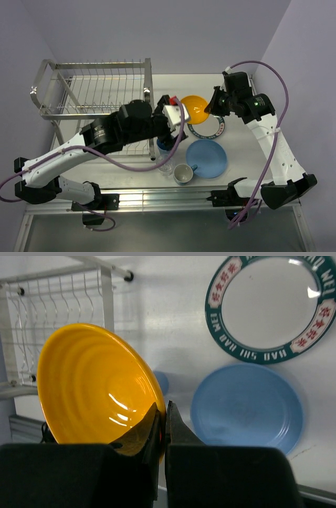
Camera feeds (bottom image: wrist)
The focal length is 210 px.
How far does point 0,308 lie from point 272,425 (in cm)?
73.6

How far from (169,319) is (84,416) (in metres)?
0.30

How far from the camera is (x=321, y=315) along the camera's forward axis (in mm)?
313

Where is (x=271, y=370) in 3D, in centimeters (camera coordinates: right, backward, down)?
(16.6, -34.5, -1.8)

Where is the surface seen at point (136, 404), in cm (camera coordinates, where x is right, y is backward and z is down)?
(-3.1, -18.0, 2.0)

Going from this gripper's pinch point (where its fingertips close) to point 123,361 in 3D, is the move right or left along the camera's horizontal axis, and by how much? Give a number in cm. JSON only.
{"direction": "left", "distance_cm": 3.5}

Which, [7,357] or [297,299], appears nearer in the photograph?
[297,299]

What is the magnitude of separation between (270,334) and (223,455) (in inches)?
14.58

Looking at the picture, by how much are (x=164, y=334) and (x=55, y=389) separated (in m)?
0.29

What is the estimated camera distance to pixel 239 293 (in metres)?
0.36

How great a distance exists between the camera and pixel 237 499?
0.094 ft

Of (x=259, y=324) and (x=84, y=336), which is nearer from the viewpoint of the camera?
(x=84, y=336)

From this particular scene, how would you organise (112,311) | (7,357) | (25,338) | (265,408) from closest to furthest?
(265,408) < (112,311) < (7,357) < (25,338)

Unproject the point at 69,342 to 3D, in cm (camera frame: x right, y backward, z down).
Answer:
(-8.1, -16.1, -3.0)

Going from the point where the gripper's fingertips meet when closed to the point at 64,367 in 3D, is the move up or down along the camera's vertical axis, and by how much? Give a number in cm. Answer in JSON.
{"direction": "up", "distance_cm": 3.1}

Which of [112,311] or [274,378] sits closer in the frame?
[274,378]

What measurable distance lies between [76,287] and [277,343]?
1.571 ft

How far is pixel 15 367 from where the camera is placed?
594mm

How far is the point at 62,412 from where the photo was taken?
0.618 ft

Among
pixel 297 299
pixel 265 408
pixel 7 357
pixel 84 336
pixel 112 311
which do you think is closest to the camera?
pixel 84 336

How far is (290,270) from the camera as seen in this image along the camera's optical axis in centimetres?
32.5

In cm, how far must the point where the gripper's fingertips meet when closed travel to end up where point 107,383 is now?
6.9

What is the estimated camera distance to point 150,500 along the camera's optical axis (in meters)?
0.08

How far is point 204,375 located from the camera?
1.384 ft

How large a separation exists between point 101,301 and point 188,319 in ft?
0.74

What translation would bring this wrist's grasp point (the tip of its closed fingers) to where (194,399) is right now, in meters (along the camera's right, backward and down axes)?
(0.050, -0.264, 0.017)

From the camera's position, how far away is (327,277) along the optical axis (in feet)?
0.99
